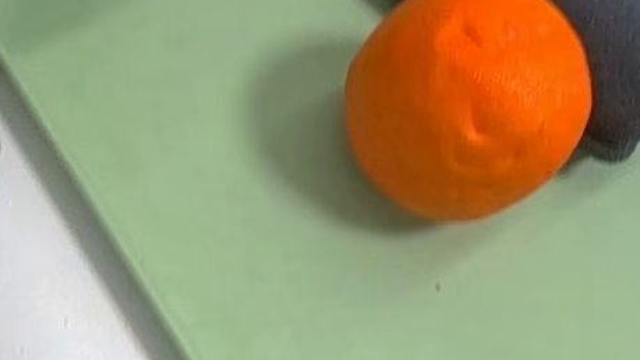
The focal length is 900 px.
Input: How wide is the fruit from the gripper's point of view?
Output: The true width of the fruit is 76 mm.
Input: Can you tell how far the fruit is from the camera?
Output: The distance from the camera to the fruit is 254 mm.
